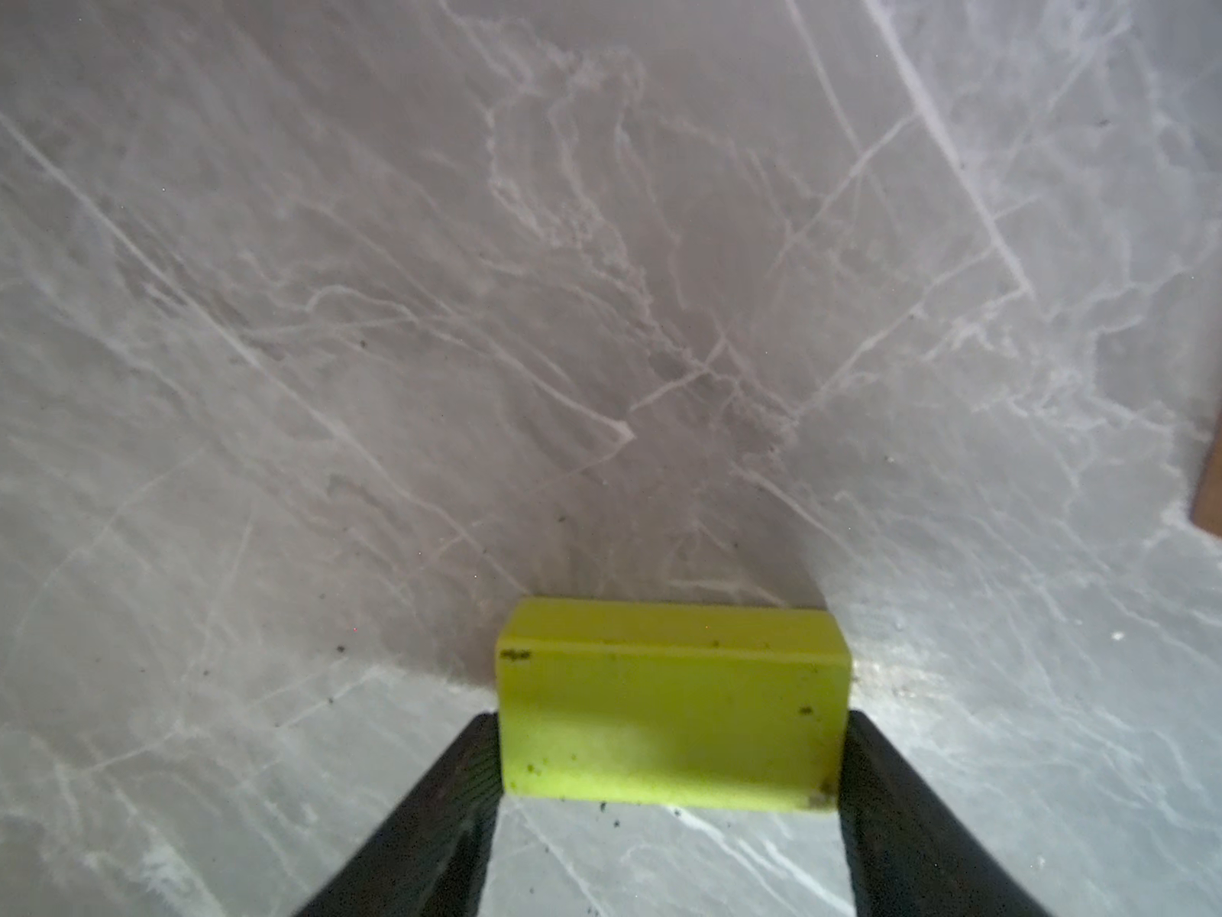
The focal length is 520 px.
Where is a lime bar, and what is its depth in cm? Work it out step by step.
Pixel: (680, 704)
Opposite edges: (499, 697), (847, 712)
Apparent size = √((847 - 499)² + (712 - 697)²) = 348 px
True size ≈ 5.8 cm
Depth = focal length · true size / apparent size = 520 · 5.8 / 348 = 8.7 cm
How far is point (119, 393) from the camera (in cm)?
9.5
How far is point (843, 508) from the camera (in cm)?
9.4
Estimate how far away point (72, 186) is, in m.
0.087
